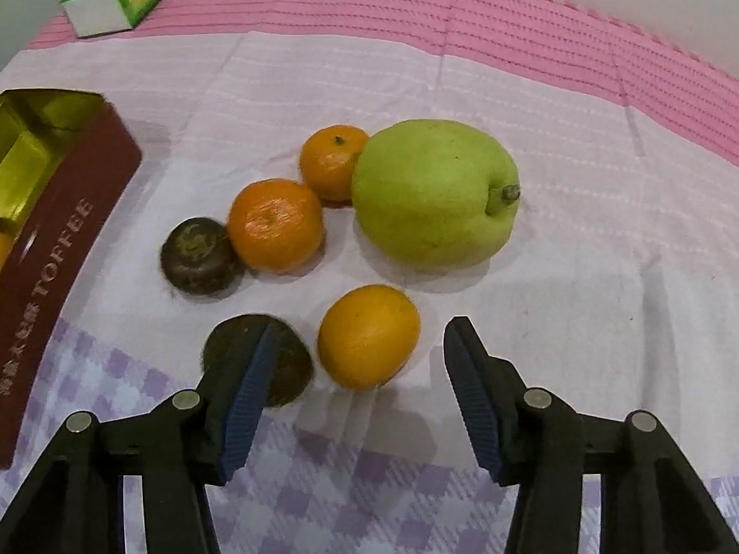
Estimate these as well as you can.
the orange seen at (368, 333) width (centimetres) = 4
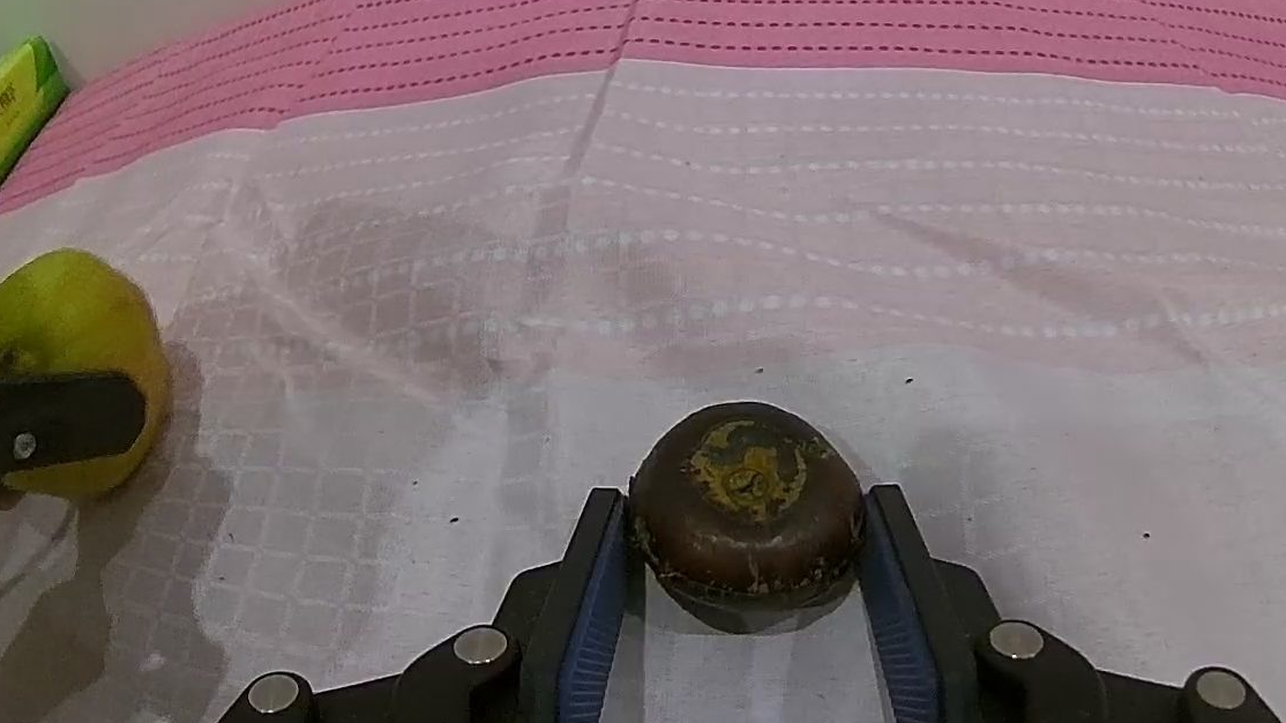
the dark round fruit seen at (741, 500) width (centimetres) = 4
